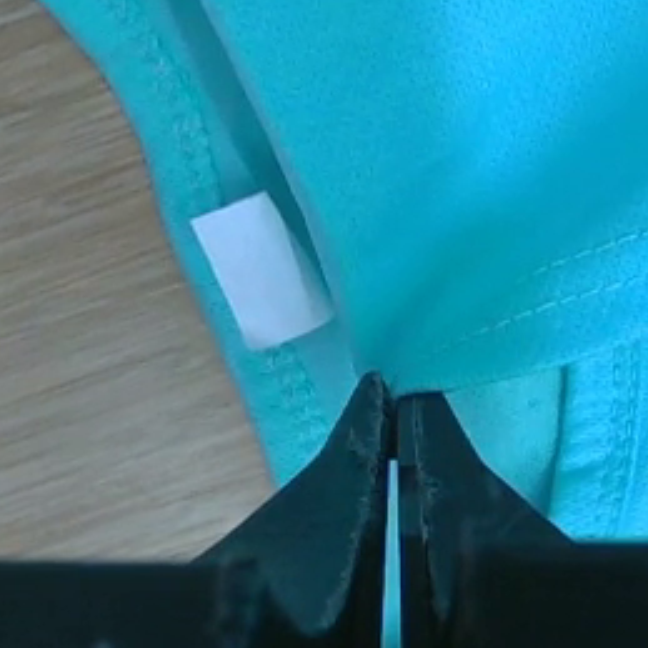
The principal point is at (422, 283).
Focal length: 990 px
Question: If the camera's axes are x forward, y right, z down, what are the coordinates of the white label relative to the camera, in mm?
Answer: [169, -27, -1]

